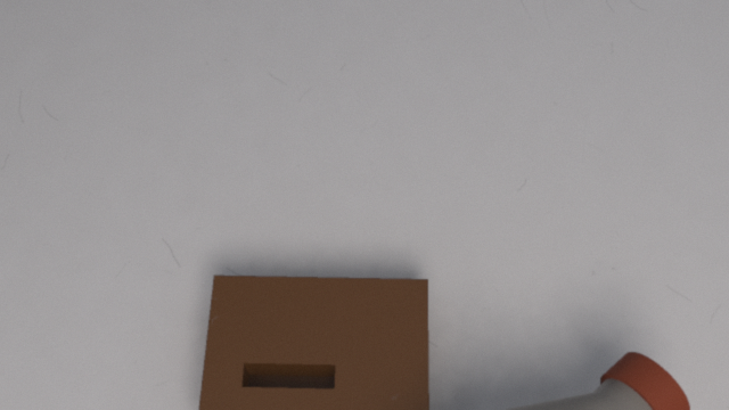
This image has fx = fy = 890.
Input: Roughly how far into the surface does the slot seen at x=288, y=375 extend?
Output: roughly 1.6 centimeters
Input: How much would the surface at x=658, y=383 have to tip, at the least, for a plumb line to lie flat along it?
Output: roughly 87 deg
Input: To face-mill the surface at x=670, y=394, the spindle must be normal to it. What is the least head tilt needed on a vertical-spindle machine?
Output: roughly 24 deg
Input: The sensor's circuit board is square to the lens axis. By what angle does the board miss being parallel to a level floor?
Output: roughly 28 deg
